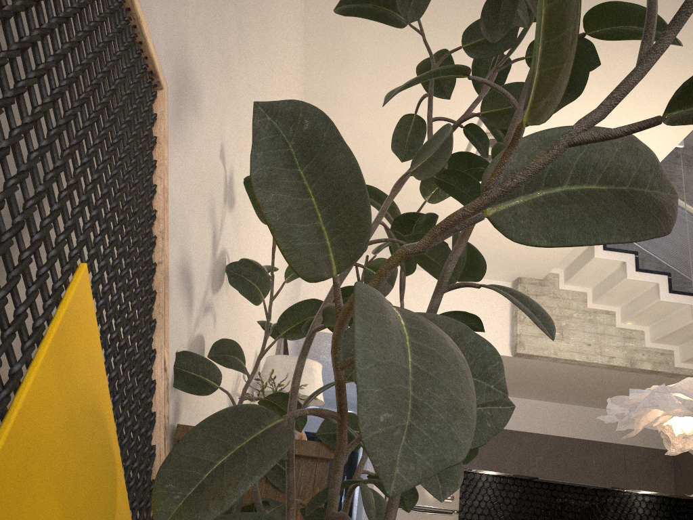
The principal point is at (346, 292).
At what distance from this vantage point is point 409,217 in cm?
152

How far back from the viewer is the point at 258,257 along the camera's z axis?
275 cm

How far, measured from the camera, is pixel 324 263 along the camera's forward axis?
589 mm

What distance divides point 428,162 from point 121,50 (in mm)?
687

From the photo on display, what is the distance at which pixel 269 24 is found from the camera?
87.7 inches

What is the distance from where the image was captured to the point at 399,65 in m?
3.59

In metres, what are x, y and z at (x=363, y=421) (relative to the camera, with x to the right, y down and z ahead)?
(0.01, 0.08, 0.37)

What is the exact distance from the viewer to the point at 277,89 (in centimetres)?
268

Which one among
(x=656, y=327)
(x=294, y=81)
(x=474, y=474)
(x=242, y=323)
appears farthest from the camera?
(x=474, y=474)

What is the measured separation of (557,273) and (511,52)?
17.0ft

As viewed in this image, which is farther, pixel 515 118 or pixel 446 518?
pixel 446 518

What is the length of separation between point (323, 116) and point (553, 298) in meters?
6.07

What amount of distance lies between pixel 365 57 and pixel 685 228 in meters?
3.71

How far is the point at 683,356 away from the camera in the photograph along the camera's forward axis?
598 centimetres

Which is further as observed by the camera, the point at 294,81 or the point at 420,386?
the point at 294,81

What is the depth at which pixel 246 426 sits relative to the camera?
63 centimetres

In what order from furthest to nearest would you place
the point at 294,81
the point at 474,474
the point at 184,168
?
the point at 474,474
the point at 294,81
the point at 184,168

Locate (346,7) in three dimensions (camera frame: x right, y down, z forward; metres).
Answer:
(0.00, -0.73, 1.52)

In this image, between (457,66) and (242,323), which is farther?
(242,323)

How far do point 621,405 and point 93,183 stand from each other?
3.43 meters

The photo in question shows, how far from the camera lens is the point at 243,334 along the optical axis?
2626 mm

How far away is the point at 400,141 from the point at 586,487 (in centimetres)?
728

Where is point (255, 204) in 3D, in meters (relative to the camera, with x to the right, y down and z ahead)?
(-0.29, -0.28, 1.92)
